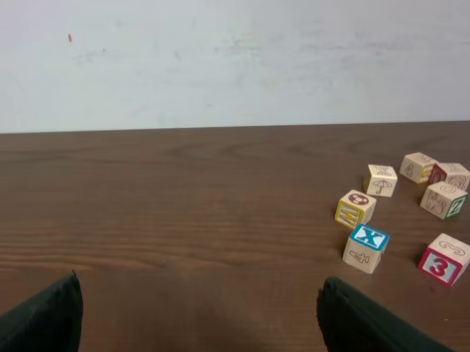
Give your best guess for how wide the wooden block seen at (355, 206) is. Use cm. Use a full sentence. Answer: The width of the wooden block seen at (355, 206) is 3.6 centimetres.
Estimate how far from the lens the wooden block seen at (355, 206) is. Use cm. Use a full sentence. Answer: The camera is separated from the wooden block seen at (355, 206) by 34.5 centimetres.
